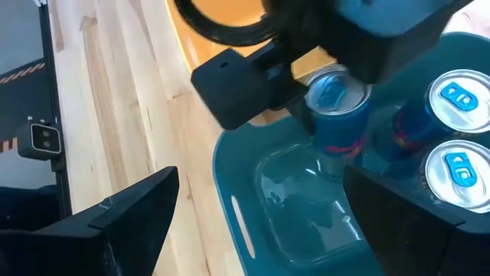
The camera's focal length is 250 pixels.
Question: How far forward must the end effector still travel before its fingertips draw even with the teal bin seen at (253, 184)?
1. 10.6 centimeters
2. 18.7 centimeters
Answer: 2

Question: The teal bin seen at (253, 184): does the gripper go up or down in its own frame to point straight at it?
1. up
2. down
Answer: 2

